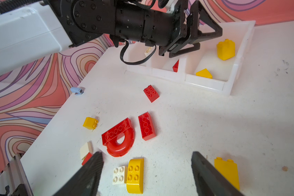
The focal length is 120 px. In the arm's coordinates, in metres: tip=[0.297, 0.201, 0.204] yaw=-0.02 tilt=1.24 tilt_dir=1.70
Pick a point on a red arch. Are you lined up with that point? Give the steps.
Red arch: at (120, 141)
Going straight down, the gripper lands at: (185, 187)
Offset right in the image ≈ -0.169 m
Offset up in the image ≈ 0.108 m
Image right, in the arm's axes = (cos(yaw), sin(yaw)) = (cos(-0.02), sin(-0.02)) = (1.000, -0.020)
Image up, in the arm's axes = (-sin(yaw), cos(yaw)) = (0.020, 1.000)
Move = offset right · image right + offset up · image up = -0.169 · (1.000, -0.020) + 0.108 · (0.020, 1.000) = (-0.167, 0.111) m
Goal = tip + move = (0.297, 0.201) + (-0.167, 0.111) = (0.130, 0.312) m
Distance to move = √((-0.167)² + 0.111²) = 0.201 m
Lined up (within 0.02 m)? 0.201 ≥ 0.02, so no
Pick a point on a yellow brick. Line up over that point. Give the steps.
Yellow brick: at (135, 175)
Going straight down, the gripper lands at: (185, 187)
Offset right in the image ≈ -0.100 m
Offset up in the image ≈ 0.020 m
Image right, in the arm's axes = (cos(yaw), sin(yaw)) = (cos(-0.02), sin(-0.02)) = (1.000, -0.020)
Image up, in the arm's axes = (-sin(yaw), cos(yaw)) = (0.020, 1.000)
Move = offset right · image right + offset up · image up = -0.100 · (1.000, -0.020) + 0.020 · (0.020, 1.000) = (-0.100, 0.022) m
Goal = tip + move = (0.297, 0.201) + (-0.100, 0.022) = (0.197, 0.223) m
Distance to move = √((-0.100)² + 0.022²) = 0.102 m
Lined up already (within 0.02 m)? 0.102 ≥ 0.02, so no
